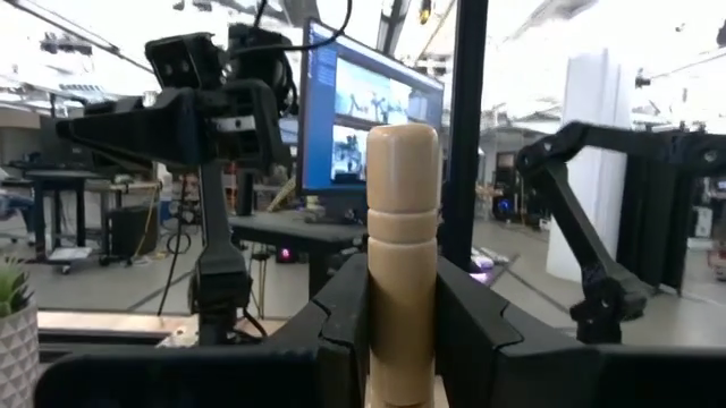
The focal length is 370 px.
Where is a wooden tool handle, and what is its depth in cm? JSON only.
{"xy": [404, 204], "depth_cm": 8.3}
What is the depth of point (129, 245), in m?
4.03
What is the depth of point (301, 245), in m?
0.93
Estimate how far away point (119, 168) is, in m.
0.33
